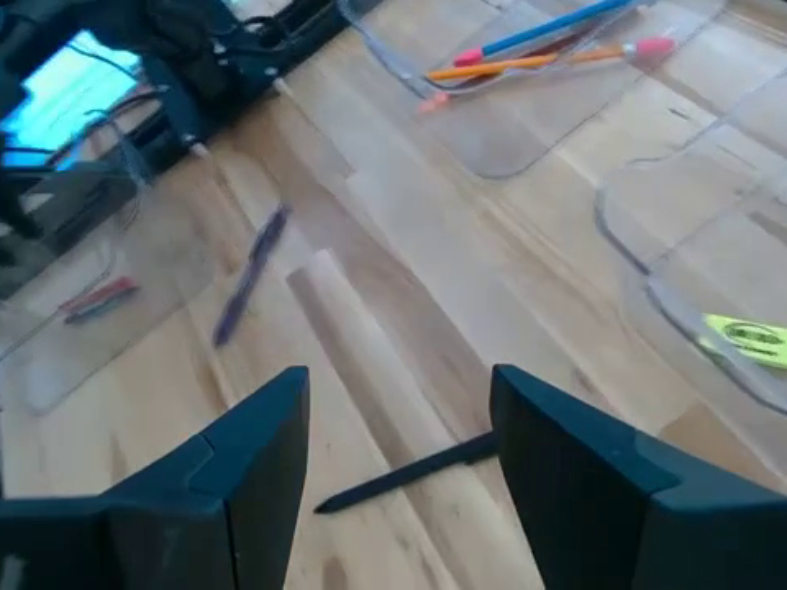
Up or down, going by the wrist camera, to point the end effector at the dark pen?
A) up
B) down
B

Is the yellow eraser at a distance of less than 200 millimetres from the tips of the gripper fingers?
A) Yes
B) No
B

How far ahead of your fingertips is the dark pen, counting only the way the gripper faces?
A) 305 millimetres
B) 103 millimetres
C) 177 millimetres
C

